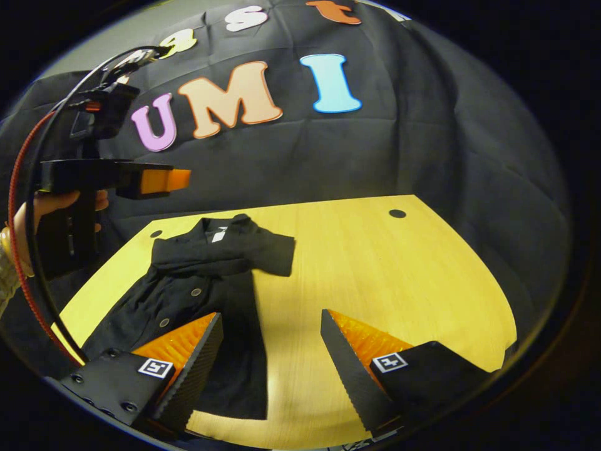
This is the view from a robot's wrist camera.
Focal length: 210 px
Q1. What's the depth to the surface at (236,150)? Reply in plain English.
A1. Seen from the camera, the surface at (236,150) lies at a depth of 71.0 cm.

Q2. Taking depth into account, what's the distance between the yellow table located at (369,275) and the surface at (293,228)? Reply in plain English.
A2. Between the yellow table located at (369,275) and the surface at (293,228), the distance is 25.8 cm.

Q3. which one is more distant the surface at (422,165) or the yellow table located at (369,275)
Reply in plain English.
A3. Ranking the surface at (422,165) and the yellow table located at (369,275) by depth, the farther comes out as the surface at (422,165).

